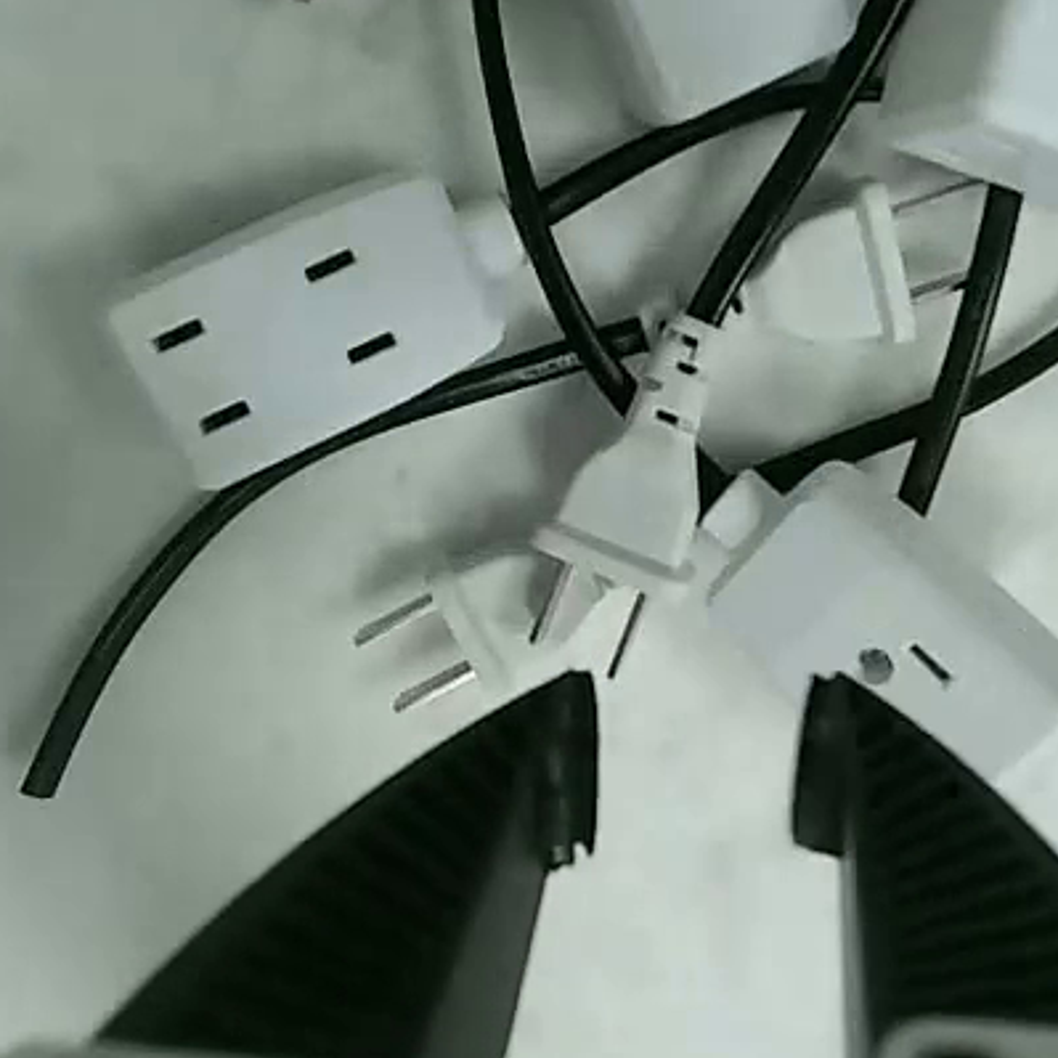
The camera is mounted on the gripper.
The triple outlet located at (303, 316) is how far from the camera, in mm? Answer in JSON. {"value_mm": 163}
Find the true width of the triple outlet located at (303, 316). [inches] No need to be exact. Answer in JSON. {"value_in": 1}
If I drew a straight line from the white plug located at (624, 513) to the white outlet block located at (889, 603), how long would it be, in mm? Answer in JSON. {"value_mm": 40}
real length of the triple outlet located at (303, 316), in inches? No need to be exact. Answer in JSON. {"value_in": 2}
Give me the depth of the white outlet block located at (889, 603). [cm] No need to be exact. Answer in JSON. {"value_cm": 16}
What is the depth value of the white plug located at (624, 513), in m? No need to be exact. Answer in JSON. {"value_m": 0.17}
